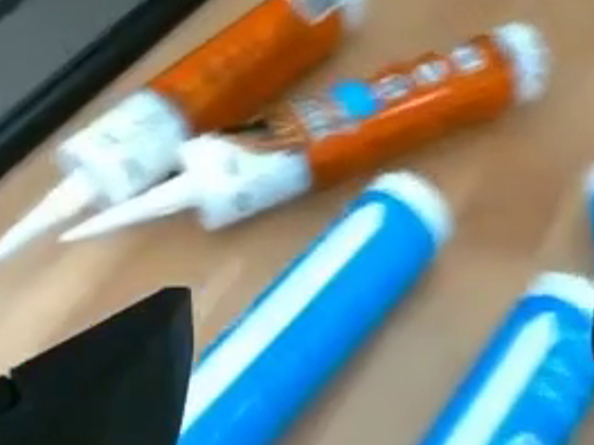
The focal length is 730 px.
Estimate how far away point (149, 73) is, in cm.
47.9
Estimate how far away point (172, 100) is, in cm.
40.1
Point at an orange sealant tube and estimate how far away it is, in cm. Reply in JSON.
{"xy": [329, 135], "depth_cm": 38.4}
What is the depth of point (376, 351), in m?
0.351
